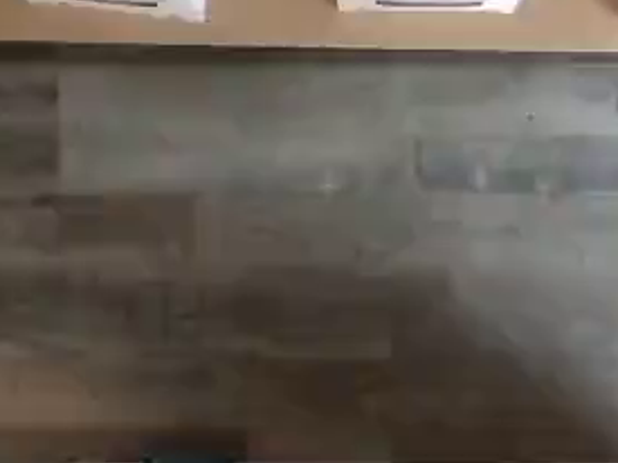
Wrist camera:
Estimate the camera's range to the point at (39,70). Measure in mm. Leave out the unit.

1020

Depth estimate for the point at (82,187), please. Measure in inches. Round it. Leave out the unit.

40

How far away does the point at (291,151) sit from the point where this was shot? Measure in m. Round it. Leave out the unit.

1.01

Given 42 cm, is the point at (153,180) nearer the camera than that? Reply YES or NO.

NO

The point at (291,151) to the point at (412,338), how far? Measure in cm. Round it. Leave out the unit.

16

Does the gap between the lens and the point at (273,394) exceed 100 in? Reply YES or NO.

NO

